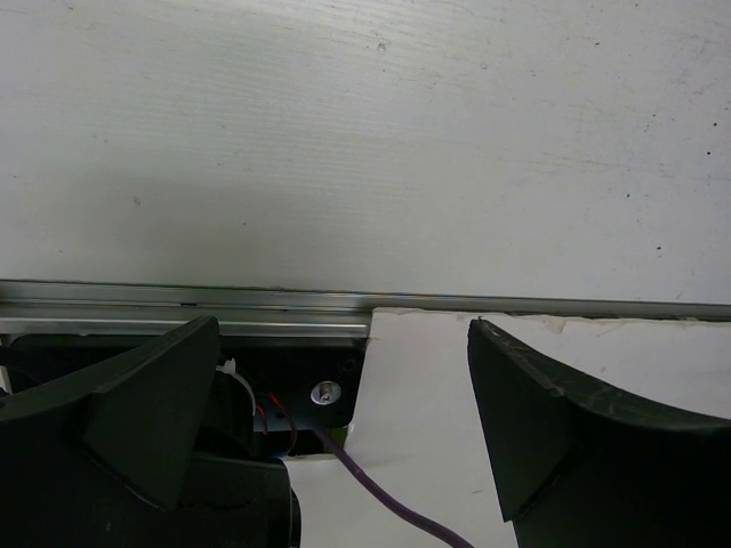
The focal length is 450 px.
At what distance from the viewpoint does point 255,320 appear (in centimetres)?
26.8

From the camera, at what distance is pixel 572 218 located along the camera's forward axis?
280 millimetres

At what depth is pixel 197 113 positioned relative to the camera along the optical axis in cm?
21.0

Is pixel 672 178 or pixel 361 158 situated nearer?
pixel 361 158

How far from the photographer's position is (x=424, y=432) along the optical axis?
33.9 centimetres

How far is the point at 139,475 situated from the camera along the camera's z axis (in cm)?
9.8

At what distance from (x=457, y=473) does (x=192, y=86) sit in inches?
13.39

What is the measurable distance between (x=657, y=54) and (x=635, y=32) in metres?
0.02

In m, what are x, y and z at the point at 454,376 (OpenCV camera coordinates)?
(0.069, 0.069, 0.317)

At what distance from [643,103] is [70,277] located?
331 millimetres

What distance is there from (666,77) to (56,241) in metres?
0.34

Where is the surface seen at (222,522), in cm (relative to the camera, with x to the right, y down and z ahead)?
(-4.8, 8.7, 15.8)

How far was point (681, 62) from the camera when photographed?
0.25 metres

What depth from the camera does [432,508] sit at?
38.7 cm

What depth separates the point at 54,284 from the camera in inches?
9.22

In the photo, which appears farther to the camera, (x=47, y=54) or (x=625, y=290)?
(x=625, y=290)

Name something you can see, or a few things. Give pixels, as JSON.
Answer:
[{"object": "purple cable", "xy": [377, 492]}]

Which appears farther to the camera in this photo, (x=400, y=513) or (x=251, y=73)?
(x=400, y=513)
